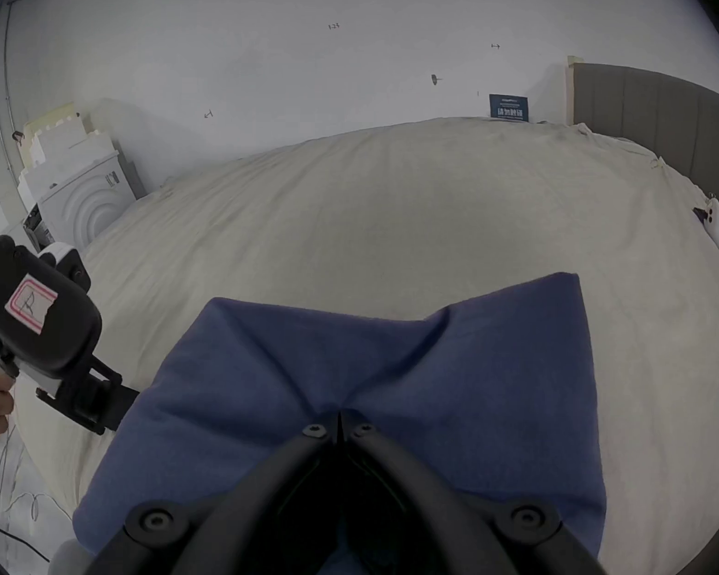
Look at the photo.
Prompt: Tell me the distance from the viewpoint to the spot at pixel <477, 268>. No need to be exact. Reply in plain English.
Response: Around 19 centimeters.

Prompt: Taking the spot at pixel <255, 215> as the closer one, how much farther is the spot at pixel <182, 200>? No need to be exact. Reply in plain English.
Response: The spot at pixel <182, 200> is farther by 23 centimeters.

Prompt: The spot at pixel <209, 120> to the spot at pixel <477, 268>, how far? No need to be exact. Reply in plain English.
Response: approx 130 centimeters

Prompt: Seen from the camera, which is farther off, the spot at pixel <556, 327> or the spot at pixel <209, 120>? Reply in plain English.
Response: The spot at pixel <209, 120> is deeper.

